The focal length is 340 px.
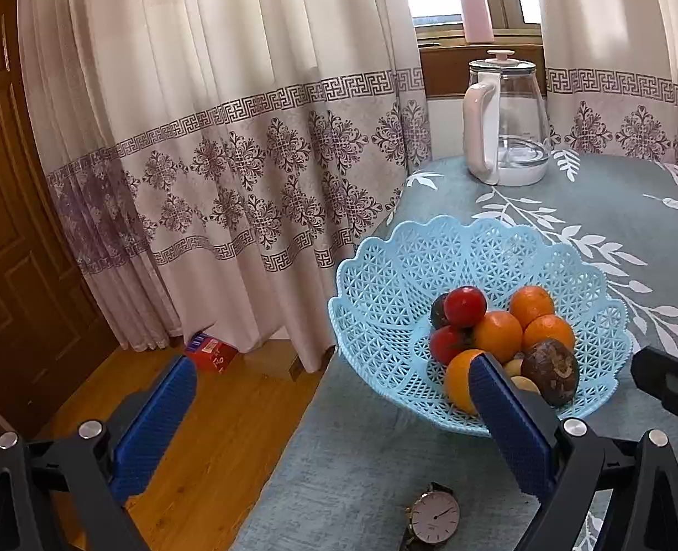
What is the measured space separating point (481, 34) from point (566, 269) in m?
0.597

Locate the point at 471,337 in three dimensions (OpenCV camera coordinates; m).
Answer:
(0.090, 0.043, 0.218)

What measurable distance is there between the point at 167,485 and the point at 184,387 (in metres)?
1.111

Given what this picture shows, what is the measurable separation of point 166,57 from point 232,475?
122.3 centimetres

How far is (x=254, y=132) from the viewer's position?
0.727 metres

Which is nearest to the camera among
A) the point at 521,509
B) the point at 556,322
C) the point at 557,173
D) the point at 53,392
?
the point at 521,509

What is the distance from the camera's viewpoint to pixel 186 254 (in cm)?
112.8

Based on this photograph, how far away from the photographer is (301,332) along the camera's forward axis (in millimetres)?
1036

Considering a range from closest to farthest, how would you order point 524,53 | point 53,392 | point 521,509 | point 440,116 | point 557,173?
point 521,509 < point 557,173 < point 524,53 < point 440,116 < point 53,392

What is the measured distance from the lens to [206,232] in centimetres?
100.5

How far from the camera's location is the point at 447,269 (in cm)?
29.9

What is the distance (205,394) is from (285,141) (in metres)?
0.952

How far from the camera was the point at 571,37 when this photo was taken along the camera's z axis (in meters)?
0.416

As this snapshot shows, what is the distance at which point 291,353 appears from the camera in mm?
1198

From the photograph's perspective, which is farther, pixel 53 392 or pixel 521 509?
pixel 53 392

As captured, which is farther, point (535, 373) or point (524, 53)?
point (524, 53)

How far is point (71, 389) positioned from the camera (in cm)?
121.9

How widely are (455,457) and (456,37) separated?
2.743 ft

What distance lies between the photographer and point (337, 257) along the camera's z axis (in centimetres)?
88.4

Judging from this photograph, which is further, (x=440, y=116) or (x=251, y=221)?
(x=251, y=221)

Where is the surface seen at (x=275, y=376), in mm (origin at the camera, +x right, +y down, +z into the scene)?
(-231, 372, 1195)

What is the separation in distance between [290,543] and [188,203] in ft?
3.494

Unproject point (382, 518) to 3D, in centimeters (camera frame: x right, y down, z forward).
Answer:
(2.5, 13.7, 15.6)
